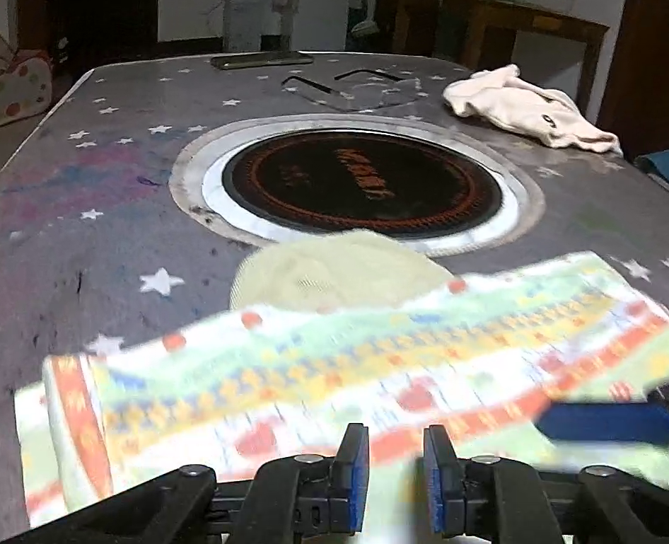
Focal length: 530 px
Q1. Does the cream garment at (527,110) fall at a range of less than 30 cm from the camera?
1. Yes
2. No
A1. 2.

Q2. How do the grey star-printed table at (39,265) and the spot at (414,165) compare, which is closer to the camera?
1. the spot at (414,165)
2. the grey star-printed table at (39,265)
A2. 2.

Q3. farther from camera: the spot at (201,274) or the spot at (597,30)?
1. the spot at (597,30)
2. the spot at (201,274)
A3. 1.

